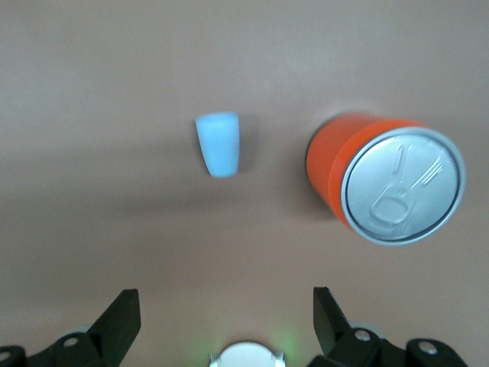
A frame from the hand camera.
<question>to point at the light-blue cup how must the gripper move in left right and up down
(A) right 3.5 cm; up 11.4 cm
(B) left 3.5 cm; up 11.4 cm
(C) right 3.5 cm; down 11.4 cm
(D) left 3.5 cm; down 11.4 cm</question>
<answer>(B) left 3.5 cm; up 11.4 cm</answer>
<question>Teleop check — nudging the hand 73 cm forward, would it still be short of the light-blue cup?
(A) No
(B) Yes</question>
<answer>(A) No</answer>
